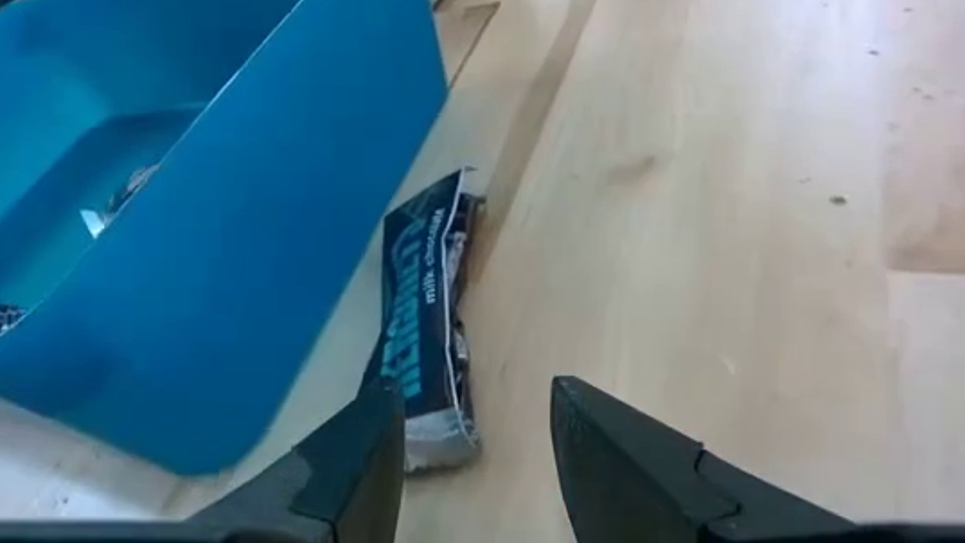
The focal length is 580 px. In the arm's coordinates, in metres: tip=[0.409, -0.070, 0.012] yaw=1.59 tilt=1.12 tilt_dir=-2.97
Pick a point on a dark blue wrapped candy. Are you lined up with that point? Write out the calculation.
Dark blue wrapped candy: pixel (428, 322)
Where the gripper would land if it went straight down: (501, 450)
Error right in the picture ≈ -0.012 m
Error up in the picture ≈ 0.025 m
Picture right, in the arm's axes = (cos(yaw), sin(yaw)) = (cos(1.59), sin(1.59)) = (-0.019, 1.000)
Picture up, in the arm's axes = (-sin(yaw), cos(yaw)) = (-1.000, -0.019)
Move = error right * picture right + error up * picture up = -0.012 * (-0.019, 1.000) + 0.025 * (-1.000, -0.019) = (-0.025, -0.012) m
Goal = tip + move = (0.409, -0.070) + (-0.025, -0.012) = (0.384, -0.082) m
Distance to move = sqrt((-0.025)^2 + (-0.012)^2) = 0.028 m
Lined up (within 0.02 m)? 0.028 >= 0.02, so no
